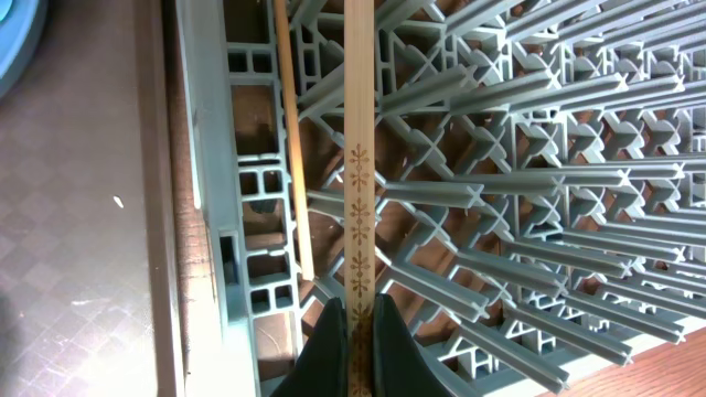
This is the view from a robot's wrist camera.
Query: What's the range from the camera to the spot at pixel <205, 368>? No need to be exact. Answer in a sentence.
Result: Seen from the camera, the spot at pixel <205, 368> lies at a depth of 21 cm.
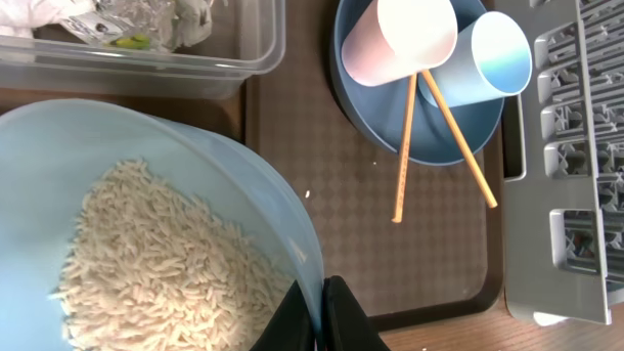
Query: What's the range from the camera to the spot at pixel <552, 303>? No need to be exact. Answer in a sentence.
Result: Seen from the camera, the spot at pixel <552, 303> lies at a depth of 35 cm.
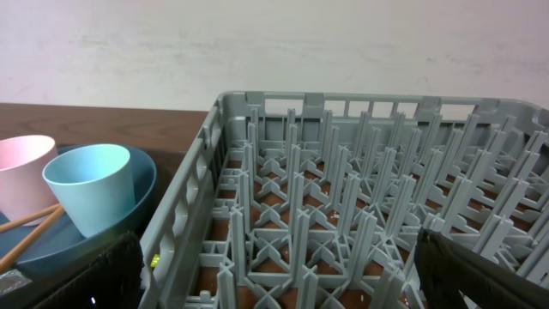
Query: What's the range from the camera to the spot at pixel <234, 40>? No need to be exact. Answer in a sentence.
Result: Seen from the camera, the spot at pixel <234, 40> lies at a depth of 53 cm.
